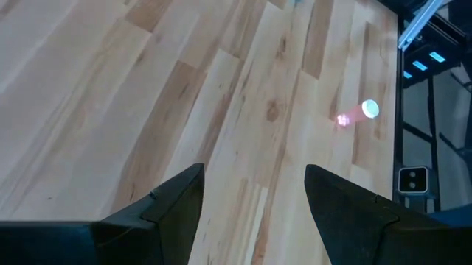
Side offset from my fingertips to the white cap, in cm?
I'd say 18.3 cm right.
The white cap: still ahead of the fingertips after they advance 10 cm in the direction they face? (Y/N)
Y
